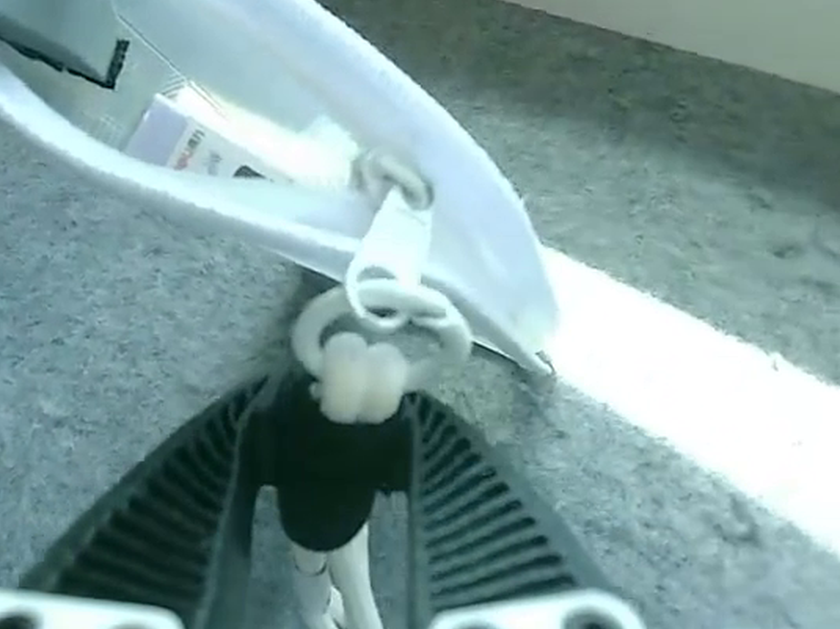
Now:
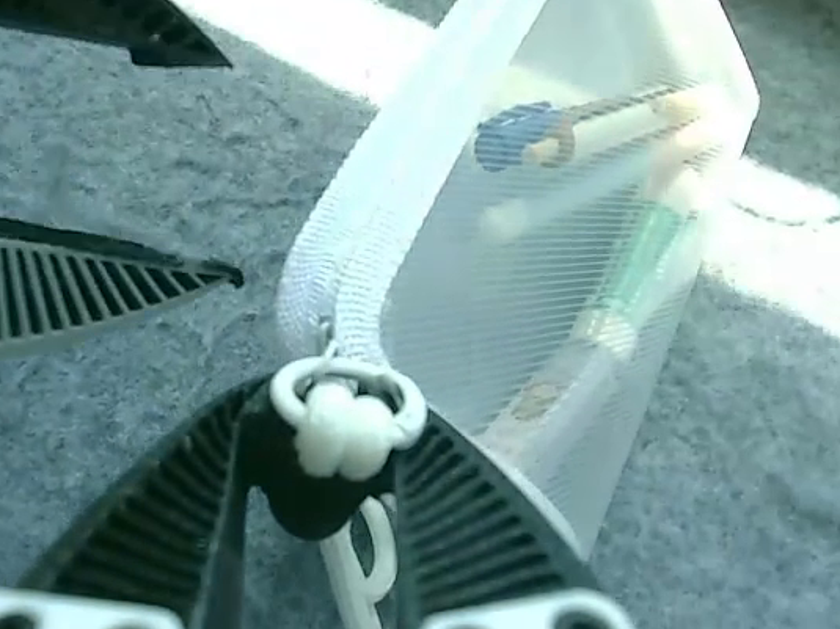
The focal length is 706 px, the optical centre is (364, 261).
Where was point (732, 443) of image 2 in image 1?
out of view
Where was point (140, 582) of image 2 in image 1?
on the gripper
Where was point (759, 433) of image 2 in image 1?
out of view
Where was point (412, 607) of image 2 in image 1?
on the gripper
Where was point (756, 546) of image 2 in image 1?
out of view
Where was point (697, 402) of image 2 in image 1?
out of view
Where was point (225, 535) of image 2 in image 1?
on the gripper
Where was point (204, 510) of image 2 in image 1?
on the gripper
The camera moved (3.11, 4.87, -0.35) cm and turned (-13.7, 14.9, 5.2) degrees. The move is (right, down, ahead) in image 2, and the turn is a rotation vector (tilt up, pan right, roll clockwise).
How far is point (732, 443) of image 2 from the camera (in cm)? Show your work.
Same point in image 1: out of view, so can't triangulate
Depth by eye ≈ 22.0 cm
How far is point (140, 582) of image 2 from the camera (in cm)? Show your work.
Same point in image 1: it moves with the camera, so can't triangulate
Depth by eye ≈ 7.8 cm
